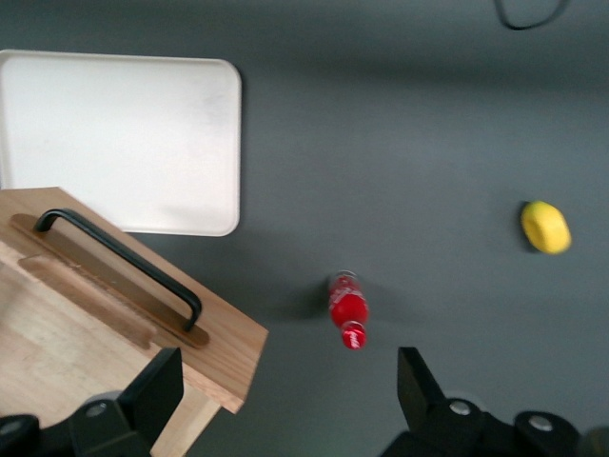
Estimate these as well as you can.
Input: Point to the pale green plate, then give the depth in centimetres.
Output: This image doesn't seem to have a pale green plate in it.
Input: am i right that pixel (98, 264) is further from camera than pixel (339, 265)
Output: no
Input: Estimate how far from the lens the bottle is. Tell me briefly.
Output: The bottle sits about 48.0cm away.
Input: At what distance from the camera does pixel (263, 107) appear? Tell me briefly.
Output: Maybe 56.5cm.
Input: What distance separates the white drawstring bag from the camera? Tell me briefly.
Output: I can't find the white drawstring bag in this picture.
